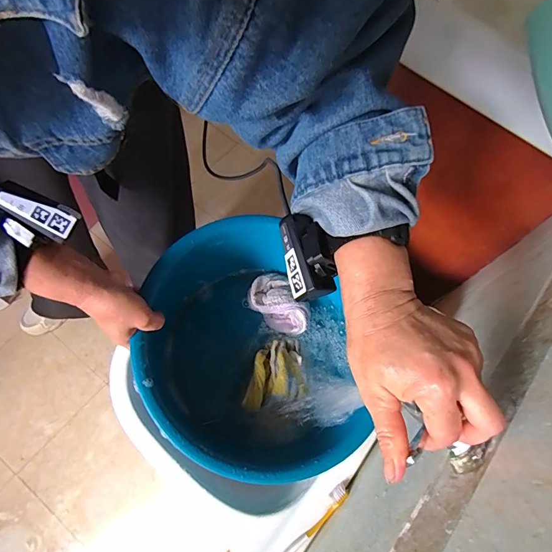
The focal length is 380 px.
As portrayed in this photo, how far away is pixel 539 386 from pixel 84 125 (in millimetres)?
372

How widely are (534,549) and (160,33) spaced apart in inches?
12.87

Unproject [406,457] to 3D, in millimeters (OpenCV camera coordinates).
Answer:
(81, 114, 226)

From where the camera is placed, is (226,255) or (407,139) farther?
(226,255)

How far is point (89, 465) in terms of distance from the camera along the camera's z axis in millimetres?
970

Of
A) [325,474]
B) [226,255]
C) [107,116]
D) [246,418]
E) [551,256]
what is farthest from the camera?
[226,255]

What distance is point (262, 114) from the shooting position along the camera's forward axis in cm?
25.2

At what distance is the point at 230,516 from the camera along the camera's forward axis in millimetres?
939

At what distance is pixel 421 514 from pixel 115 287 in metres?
0.353

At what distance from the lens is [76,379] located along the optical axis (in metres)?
1.064

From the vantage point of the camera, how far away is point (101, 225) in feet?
2.484

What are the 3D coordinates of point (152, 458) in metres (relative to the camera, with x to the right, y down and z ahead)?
(-0.337, 0.499, 0.990)

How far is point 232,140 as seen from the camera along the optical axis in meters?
1.472

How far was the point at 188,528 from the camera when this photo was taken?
932 mm

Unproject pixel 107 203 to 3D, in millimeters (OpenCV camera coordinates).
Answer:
(-275, -116, 627)

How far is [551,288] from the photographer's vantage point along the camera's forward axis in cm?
35.8

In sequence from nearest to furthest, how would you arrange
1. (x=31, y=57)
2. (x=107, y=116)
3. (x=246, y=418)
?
1. (x=31, y=57)
2. (x=107, y=116)
3. (x=246, y=418)

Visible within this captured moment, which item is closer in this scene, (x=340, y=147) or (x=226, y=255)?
(x=340, y=147)

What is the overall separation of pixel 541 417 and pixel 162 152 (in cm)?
57.1

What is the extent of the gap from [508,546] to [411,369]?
0.323 feet

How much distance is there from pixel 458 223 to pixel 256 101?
48.5cm

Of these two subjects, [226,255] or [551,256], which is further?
[226,255]

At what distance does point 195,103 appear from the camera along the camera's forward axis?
10.59 inches
